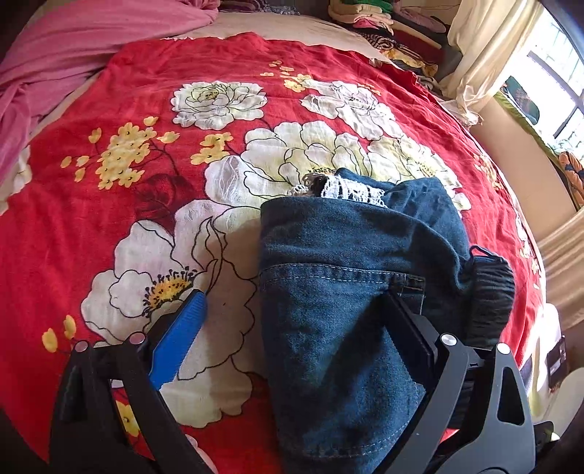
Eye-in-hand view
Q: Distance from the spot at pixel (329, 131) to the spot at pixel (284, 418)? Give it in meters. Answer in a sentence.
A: They're about 0.247 m apart.
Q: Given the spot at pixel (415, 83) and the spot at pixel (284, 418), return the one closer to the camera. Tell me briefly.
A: Going with the spot at pixel (284, 418).
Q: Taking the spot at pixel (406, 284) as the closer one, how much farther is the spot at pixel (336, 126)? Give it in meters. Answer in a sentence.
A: Depth difference is 0.131 m.
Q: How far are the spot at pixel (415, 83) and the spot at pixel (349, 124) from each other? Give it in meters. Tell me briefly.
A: approx 0.421 m
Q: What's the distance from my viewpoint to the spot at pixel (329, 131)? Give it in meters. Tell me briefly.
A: About 0.222 m from the camera.
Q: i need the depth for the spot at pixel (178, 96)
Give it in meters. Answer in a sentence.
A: The camera is 0.197 m from the spot at pixel (178, 96).
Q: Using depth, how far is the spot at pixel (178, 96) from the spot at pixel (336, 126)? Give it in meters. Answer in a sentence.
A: The distance is about 0.185 m.
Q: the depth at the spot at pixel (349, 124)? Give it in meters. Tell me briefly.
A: 0.239 m from the camera.
